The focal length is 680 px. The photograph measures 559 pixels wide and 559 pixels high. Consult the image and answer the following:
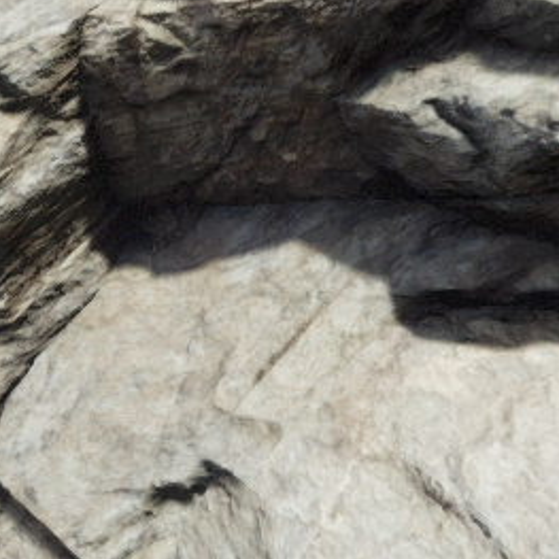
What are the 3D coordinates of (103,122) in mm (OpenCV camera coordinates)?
(-1436, -1283, 5235)

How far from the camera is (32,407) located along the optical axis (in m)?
6.03

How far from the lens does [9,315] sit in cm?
565

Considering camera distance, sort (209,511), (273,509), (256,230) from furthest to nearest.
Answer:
(256,230) > (209,511) > (273,509)

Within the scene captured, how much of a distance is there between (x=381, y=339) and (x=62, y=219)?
2774 millimetres

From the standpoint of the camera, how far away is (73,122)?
5.10 metres

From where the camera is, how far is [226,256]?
5961 mm

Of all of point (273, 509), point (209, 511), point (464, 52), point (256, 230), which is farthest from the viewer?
point (256, 230)

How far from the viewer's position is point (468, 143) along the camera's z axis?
4671 mm

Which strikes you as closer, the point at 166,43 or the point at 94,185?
the point at 166,43

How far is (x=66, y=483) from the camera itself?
5.76 metres

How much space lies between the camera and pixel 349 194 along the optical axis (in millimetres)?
5802

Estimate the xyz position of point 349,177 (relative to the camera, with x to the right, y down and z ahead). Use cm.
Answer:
(55, -87, 568)

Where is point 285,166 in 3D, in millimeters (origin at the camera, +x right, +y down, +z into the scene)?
(28, -960, 5613)

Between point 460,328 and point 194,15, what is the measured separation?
10.1ft

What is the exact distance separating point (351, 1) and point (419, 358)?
2637mm

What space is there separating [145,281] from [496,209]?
2.99m

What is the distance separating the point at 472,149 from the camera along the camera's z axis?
184 inches

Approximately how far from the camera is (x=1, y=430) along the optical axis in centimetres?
608

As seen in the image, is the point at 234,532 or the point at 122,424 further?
the point at 122,424

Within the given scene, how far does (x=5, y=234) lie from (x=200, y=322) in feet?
5.86

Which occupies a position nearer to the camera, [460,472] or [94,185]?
[460,472]

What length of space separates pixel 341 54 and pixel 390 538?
318 centimetres
